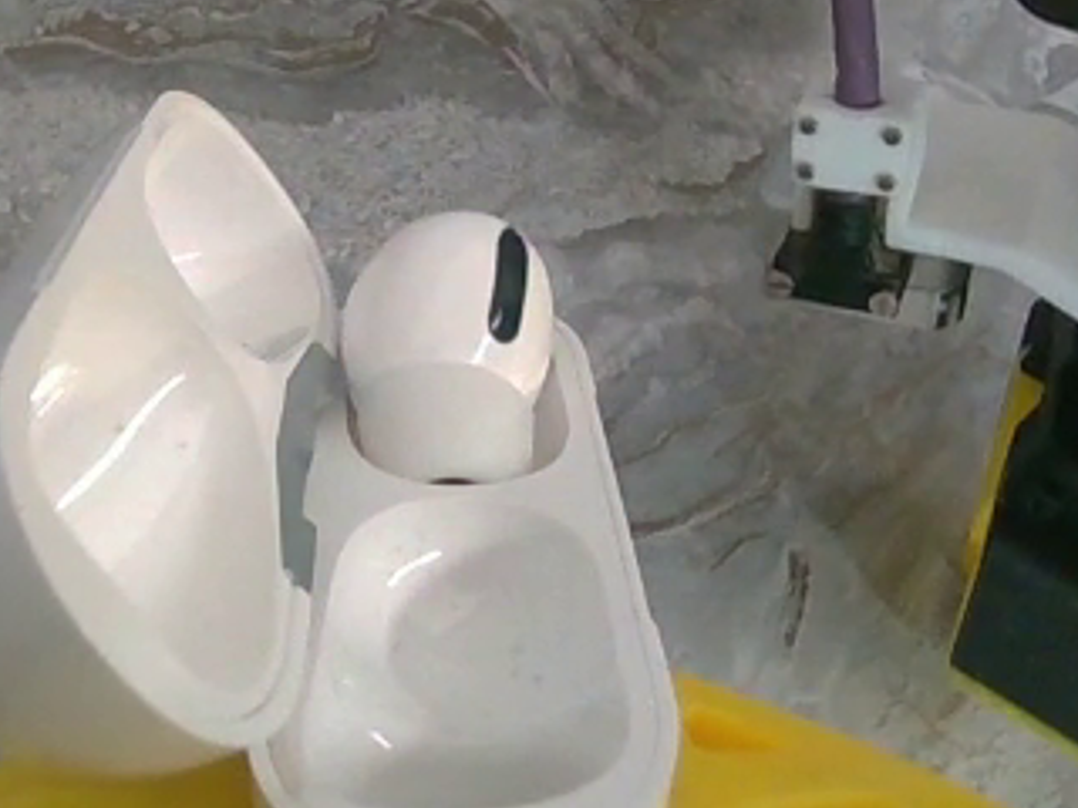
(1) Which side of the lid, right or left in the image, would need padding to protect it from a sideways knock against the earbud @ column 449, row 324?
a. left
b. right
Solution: b
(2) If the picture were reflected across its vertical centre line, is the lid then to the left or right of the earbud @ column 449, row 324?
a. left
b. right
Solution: b
